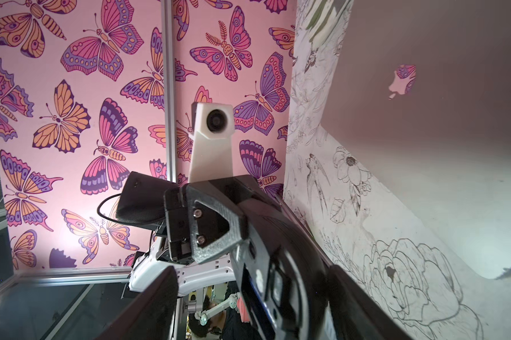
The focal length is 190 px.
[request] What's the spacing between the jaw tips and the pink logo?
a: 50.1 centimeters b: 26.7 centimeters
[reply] b
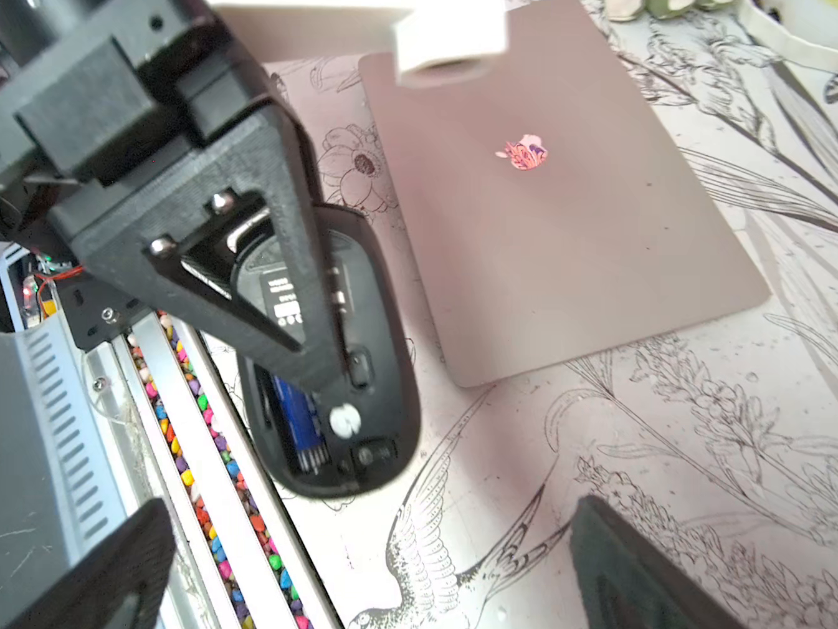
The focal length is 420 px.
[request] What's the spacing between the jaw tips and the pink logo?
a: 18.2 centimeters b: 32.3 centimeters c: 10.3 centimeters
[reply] b
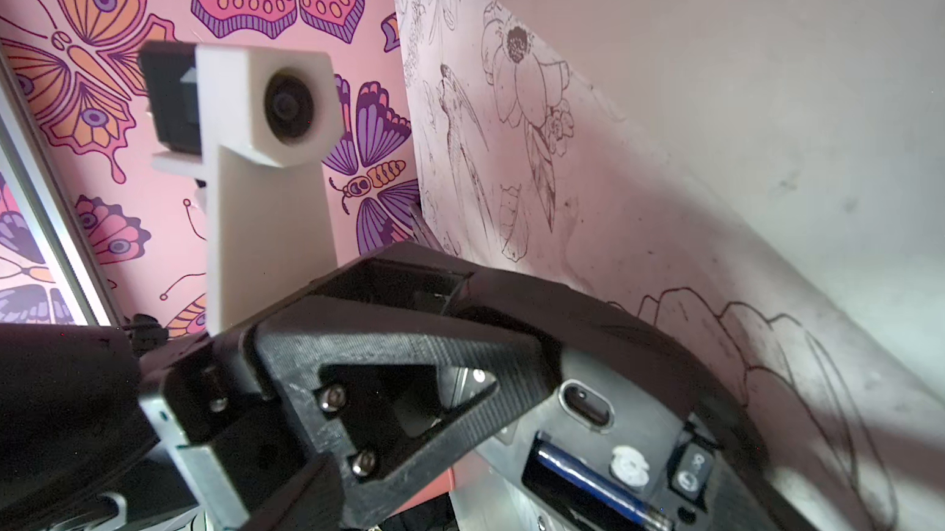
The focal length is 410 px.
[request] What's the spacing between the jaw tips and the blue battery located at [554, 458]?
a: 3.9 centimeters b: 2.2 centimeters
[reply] b
